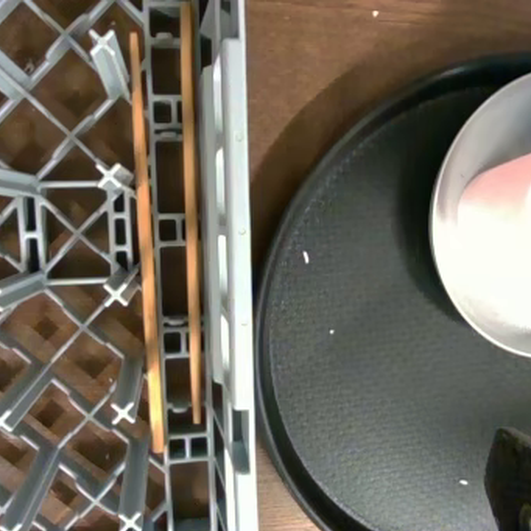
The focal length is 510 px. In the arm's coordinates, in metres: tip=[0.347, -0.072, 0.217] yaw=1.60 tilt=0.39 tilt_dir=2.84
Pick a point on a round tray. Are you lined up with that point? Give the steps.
Round tray: at (391, 391)
Where the gripper would land: (194, 306)
Error right in the image ~ 0.133 m
Error up in the image ~ -0.063 m
Image right, in the arm's axes = (cos(yaw), sin(yaw)) = (cos(1.60), sin(1.60)) = (-0.029, 1.000)
Image up, in the arm's axes = (-sin(yaw), cos(yaw)) = (-1.000, -0.029)
Move = error right * image right + error up * image up = 0.133 * (-0.029, 1.000) + (-0.063) * (-1.000, -0.029) = (0.059, 0.135) m
New position = tip + move = (0.347, -0.072) + (0.059, 0.135) = (0.406, 0.063) m
Distance to move = sqrt(0.059**2 + 0.135**2) = 0.147 m
Lined up (within 0.02 m)? 0.147 >= 0.02, so no
